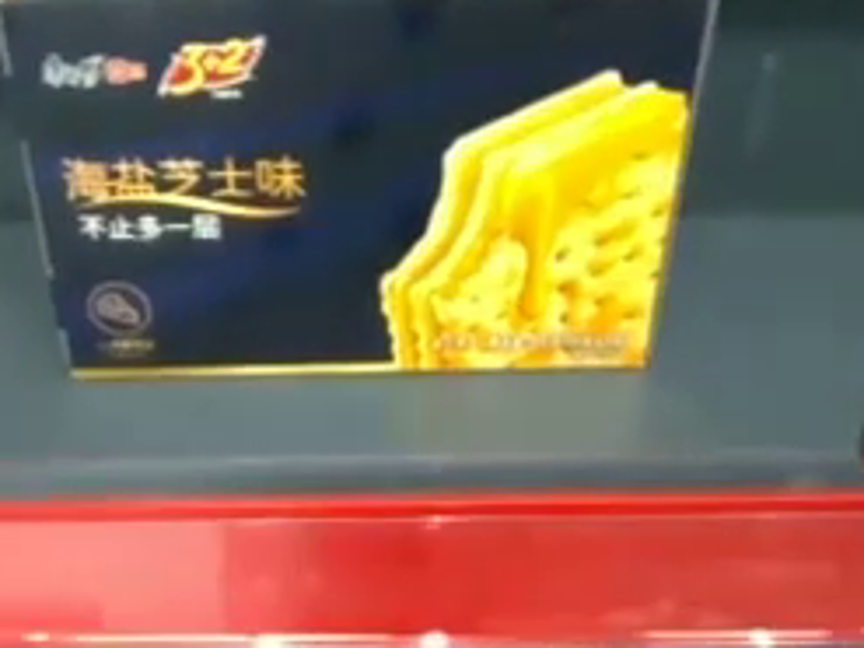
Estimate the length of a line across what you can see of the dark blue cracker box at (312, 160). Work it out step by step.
Physical size ≈ 15.8 cm
Edges: (24, 165), (685, 154)
Size in the image = sqrt((685 - 24)^2 + (165 - 154)^2) = 661 px
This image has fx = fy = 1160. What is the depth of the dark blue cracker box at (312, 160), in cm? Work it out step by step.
Depth = focal length * physical size / size in the image = 1160 * 15.8 / 661 = 27.7 cm
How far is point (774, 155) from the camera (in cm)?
40.8
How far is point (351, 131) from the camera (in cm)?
27.1
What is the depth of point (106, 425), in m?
0.307
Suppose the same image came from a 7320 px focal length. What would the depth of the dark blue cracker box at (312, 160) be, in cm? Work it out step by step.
Depth = focal length * physical size / size in the image = 7320 * 15.8 / 661 = 175.0 cm
